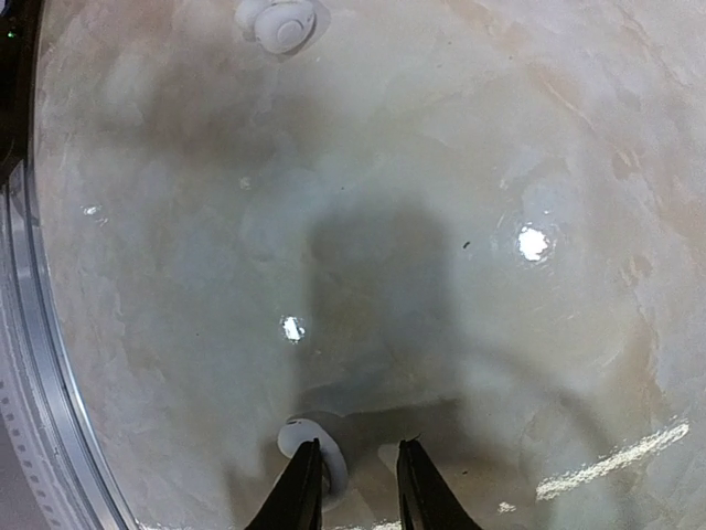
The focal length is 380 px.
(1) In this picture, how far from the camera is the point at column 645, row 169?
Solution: ~79 millimeters.
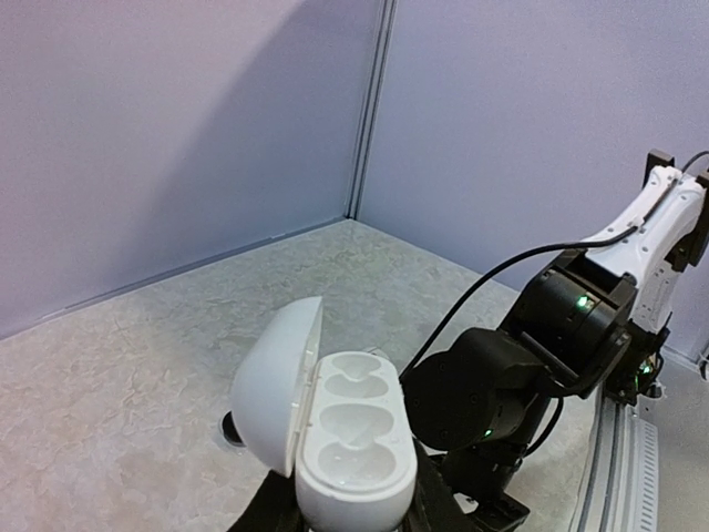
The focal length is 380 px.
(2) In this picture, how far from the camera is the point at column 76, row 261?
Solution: ~488 millimeters.
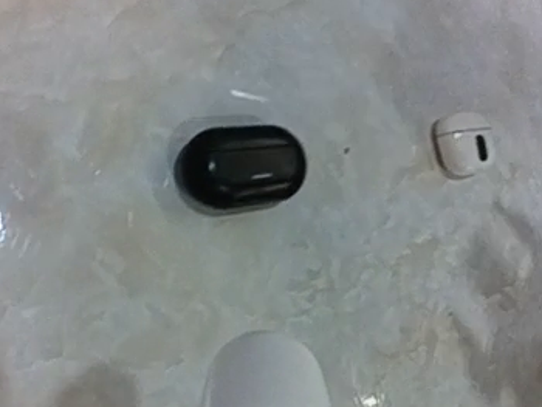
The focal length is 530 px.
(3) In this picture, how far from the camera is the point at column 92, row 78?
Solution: ~236 millimeters.
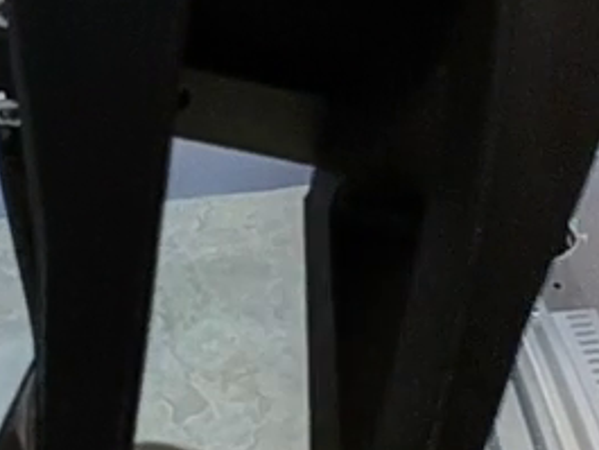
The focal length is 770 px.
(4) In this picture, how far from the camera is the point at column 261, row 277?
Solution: ~677 millimeters.
